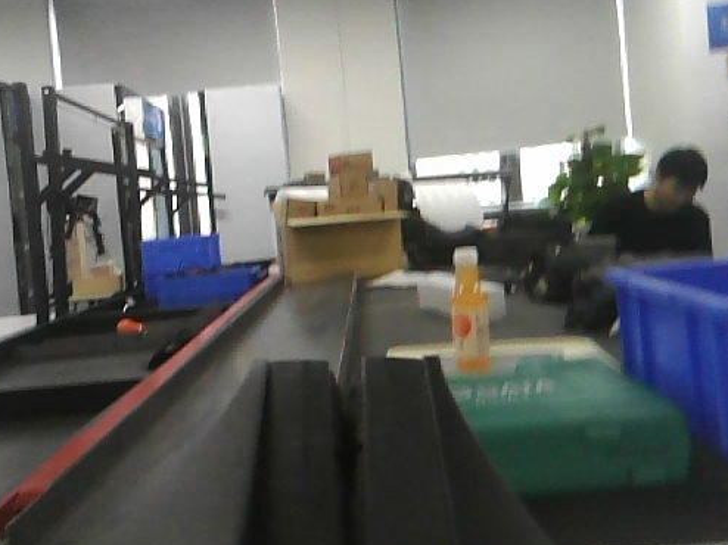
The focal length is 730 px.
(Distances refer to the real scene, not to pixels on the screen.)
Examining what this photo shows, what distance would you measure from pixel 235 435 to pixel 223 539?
23 mm

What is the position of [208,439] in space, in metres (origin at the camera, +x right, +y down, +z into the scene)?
(-0.022, 0.023, 0.103)

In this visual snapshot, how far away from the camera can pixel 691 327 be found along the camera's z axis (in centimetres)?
84.3

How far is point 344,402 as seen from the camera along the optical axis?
11.1cm

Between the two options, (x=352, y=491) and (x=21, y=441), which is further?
(x=21, y=441)

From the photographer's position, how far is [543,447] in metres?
0.763

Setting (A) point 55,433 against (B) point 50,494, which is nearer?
(B) point 50,494

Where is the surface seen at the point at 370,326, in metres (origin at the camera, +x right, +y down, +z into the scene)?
(0.016, 0.132, 1.795)

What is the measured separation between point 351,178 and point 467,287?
1658 mm

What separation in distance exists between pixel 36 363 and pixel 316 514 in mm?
2468

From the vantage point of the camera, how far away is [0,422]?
1.603 metres

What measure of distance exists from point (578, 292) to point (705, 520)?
96.0 centimetres

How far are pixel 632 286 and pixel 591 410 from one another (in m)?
0.250

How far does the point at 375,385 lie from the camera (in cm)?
11.0

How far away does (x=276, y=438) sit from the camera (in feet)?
0.328

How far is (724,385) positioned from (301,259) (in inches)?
80.05

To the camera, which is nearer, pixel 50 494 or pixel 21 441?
pixel 50 494

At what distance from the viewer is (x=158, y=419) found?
1099 mm

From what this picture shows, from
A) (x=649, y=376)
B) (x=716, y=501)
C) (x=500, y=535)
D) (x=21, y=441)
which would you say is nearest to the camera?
(x=500, y=535)

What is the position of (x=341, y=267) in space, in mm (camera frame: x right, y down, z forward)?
(-86, -20, 2758)

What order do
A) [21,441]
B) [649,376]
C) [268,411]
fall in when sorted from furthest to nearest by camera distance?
[21,441]
[649,376]
[268,411]

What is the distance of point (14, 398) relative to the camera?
1621 mm

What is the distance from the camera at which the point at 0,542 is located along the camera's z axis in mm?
798
